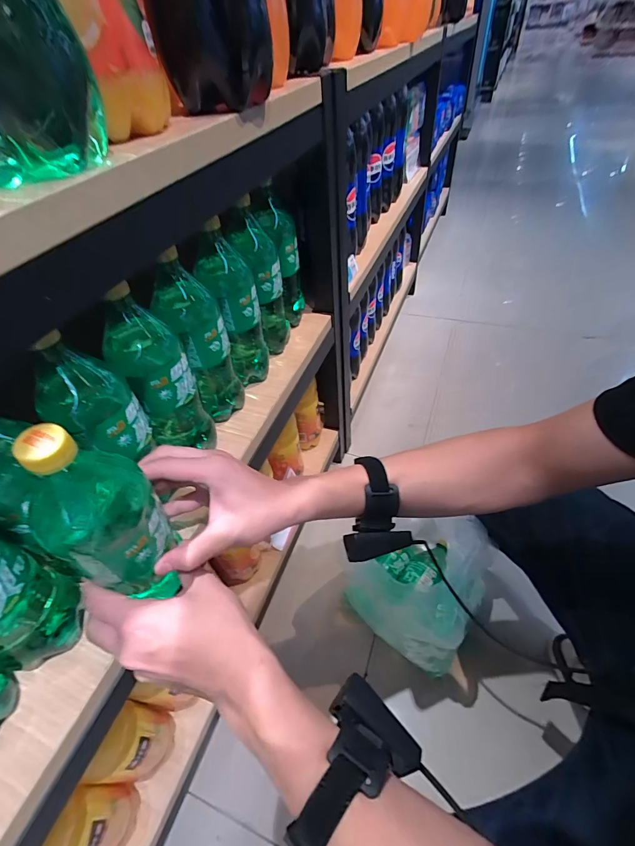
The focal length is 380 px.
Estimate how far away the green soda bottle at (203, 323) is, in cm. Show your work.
Opposite edges: (158, 256), (242, 408)
Actual size ≈ 22.9 cm
Size in the image = √((242 − 158)² + (408 − 256)²) = 174 px
Distance = focal length × actual size / size in the image = 380 × 22.9 / 174 = 50.0 cm
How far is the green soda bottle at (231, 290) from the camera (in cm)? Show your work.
Opposite edges: (203, 227), (266, 376)
Actual size ≈ 23.5 cm
Size in the image = √((266 − 203)² + (376 − 227)²) = 162 px
Distance = focal length × actual size / size in the image = 380 × 23.5 / 162 = 55.1 cm
